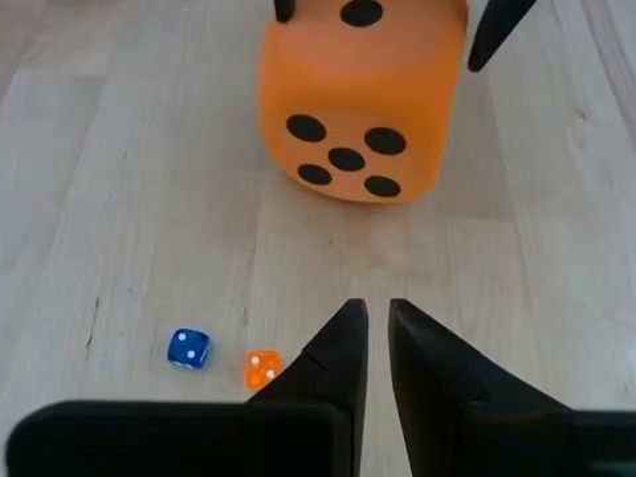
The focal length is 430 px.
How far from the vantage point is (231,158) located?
9.82 inches

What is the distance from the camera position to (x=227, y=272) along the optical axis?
22.3 centimetres

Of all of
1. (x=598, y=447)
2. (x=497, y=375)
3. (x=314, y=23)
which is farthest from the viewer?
(x=314, y=23)

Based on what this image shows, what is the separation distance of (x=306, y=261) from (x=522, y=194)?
0.14 m

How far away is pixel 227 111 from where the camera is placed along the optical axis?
260 millimetres

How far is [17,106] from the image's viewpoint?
0.25 metres

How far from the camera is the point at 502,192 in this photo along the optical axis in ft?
0.82

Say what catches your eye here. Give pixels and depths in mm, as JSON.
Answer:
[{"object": "wooden worktop", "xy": [594, 265], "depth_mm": 240}, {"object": "orange die", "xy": [355, 98], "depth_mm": 178}]

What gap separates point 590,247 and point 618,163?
0.07 metres

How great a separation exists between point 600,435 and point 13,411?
22.6cm

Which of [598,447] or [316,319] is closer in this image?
[598,447]

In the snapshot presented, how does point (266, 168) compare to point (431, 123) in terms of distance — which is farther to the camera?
point (266, 168)

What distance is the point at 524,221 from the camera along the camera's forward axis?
0.800 feet

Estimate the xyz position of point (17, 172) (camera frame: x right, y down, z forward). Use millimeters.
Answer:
(-161, -35, 234)

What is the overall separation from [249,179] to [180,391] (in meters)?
0.12

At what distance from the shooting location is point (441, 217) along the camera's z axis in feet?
0.79

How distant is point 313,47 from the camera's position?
0.587 ft

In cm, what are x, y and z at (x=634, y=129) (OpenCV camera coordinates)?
(21.1, -7.3, 27.7)
